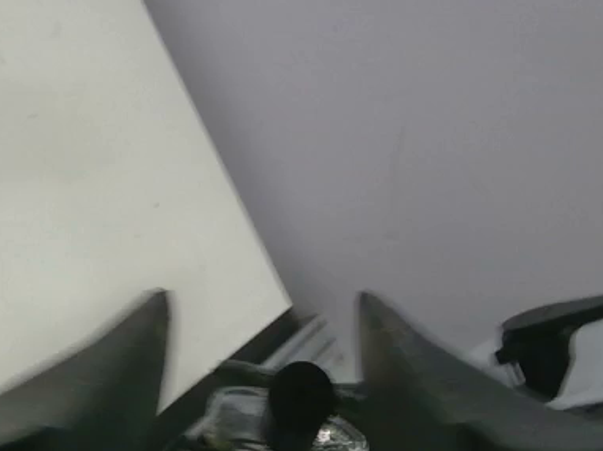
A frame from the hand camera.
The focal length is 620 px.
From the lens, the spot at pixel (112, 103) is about 76.4 cm away.
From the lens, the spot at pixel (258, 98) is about 91.4 cm away.
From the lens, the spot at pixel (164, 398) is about 66.1 cm away.
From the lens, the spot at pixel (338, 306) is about 94.3 cm away.
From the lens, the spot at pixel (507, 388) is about 8.8 cm away.
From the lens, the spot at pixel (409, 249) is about 87.3 cm away.
